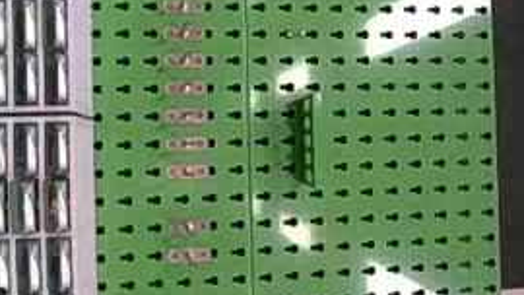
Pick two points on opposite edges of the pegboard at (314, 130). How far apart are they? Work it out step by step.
True span ≈ 75.9 cm
Edges: (98, 136), (494, 126)
Apparent span = √((494 - 98)² + (136 - 126)²) = 396 px
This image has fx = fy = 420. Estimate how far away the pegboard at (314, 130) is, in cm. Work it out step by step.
Distance = focal length · true span / apparent span = 420 · 75.9 / 396 = 80.5 cm
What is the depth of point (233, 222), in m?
0.762
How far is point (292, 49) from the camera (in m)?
0.781
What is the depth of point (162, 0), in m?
0.758
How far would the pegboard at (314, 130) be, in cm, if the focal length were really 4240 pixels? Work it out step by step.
Distance = focal length · true span / apparent span = 4240 · 75.9 / 396 = 812.7 cm
